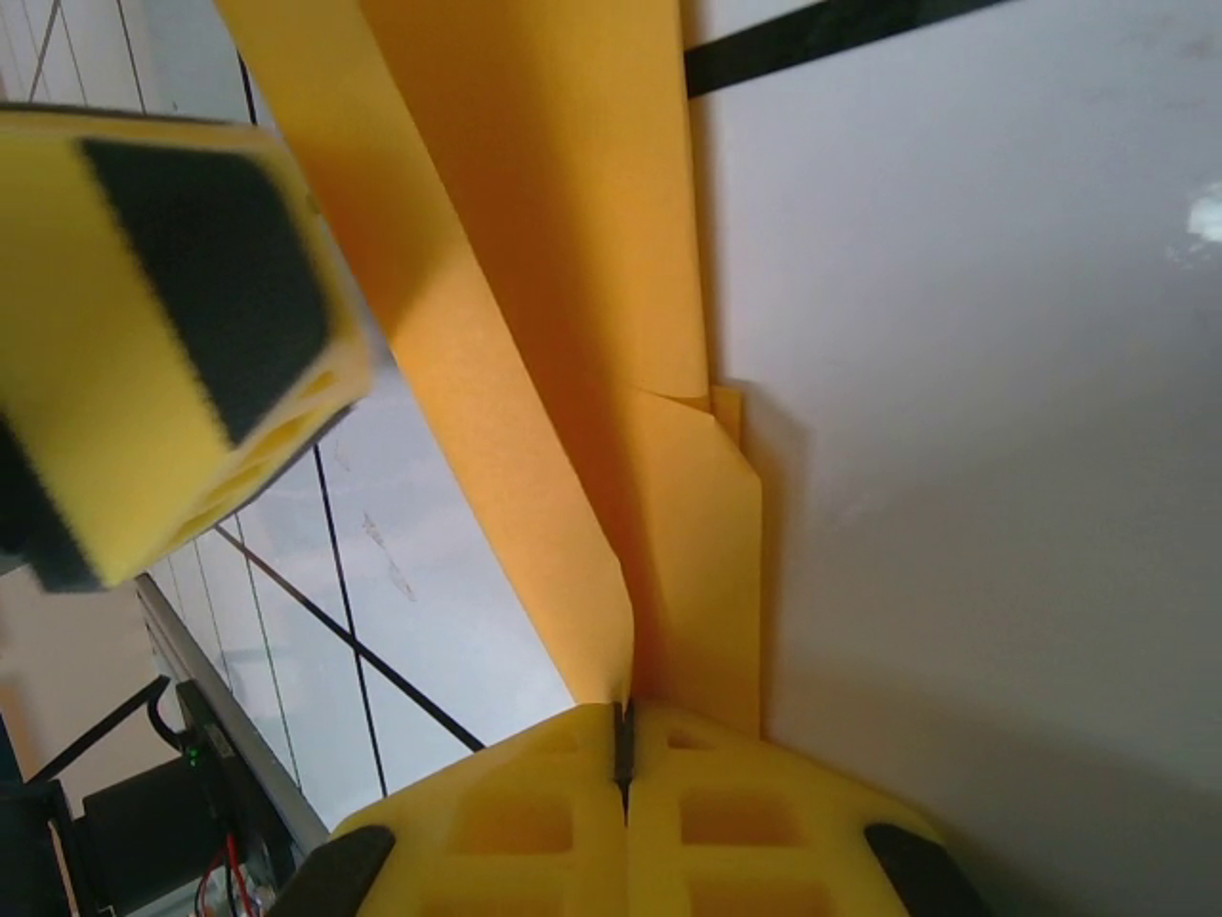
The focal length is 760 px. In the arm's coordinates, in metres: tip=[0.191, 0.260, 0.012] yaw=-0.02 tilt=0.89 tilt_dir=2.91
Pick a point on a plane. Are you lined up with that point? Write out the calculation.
Plane: at (554, 287)
Going straight down, the gripper lands at: (656, 728)
Offset right in the picture ≈ -0.006 m
Offset up in the picture ≈ 0.055 m
Picture right, in the arm's axes = (cos(yaw), sin(yaw)) = (cos(-0.02), sin(-0.02)) = (1.000, -0.020)
Picture up, in the arm's axes = (-sin(yaw), cos(yaw)) = (0.020, 1.000)
Move = offset right * picture right + offset up * picture up = -0.006 * (1.000, -0.020) + 0.055 * (0.020, 1.000) = (-0.005, 0.055) m
Target = tip + move = (0.191, 0.260) + (-0.005, 0.055) = (0.186, 0.315) m
Distance to move = sqrt((-0.005)^2 + 0.055^2) = 0.055 m
Lined up (within 0.02 m)? 0.055 >= 0.02, so no
